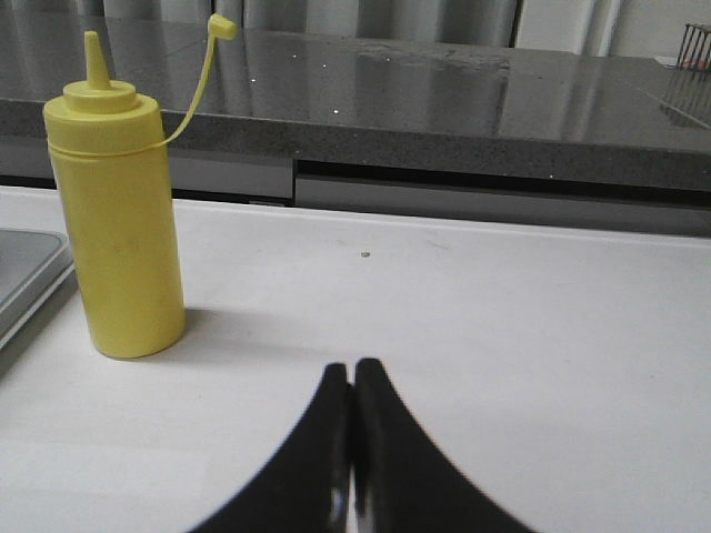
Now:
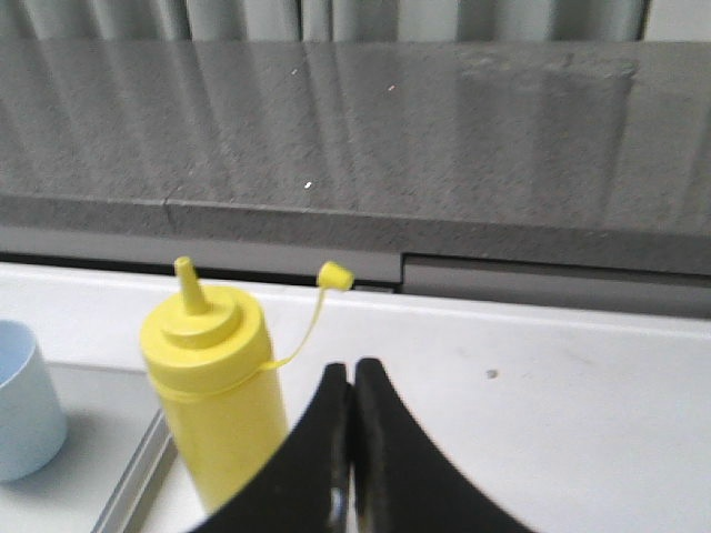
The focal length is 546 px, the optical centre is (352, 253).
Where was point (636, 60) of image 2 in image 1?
[504, 56]
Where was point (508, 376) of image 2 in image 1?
[378, 256]
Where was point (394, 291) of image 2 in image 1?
[286, 205]
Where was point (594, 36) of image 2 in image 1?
[474, 43]
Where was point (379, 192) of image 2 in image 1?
[274, 109]
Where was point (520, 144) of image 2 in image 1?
[401, 93]
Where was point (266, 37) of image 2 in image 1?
[178, 20]
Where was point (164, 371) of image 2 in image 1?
[64, 127]
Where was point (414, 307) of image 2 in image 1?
[304, 213]
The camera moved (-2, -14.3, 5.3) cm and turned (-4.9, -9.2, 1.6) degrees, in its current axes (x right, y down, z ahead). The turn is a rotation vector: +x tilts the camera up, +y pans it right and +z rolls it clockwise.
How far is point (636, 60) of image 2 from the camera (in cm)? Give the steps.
Same point in image 1: (504, 56)
Lens distortion: small
Corrected for the turn = (504, 56) rotated by (4.9, 9.2, -1.6) degrees = (605, -19)
Disparity in y = -19 - 60 = -79 px
Pixels from centre = -19 - 253 = -272 px
Depth = (focal length × move down - pixels from centre × move ahead) / disparity = (546 × (-14.3) - (-272) × 5.3) / (-79) = (-7807.8 - (-1441.6)) / (-79) = -6366.2 / (-79) = 80.6 cm
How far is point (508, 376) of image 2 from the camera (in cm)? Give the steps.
Same point in image 1: (378, 256)
Lens distortion: small
Corrected for the turn = (378, 256) rotated by (4.9, 9.2, -1.6) degrees = (467, 207)
Disparity in y = 207 - 376 = -169 px
Pixels from centre = 207 - 253 = -46 px
Depth = (focal length × move down - pixels from centre × move ahead) / disparity = (546 × (-14.3) - (-46) × 5.3) / (-169) = (-7807.8 - (-243.8)) / (-169) = -7564 / (-169) = 44.8 cm
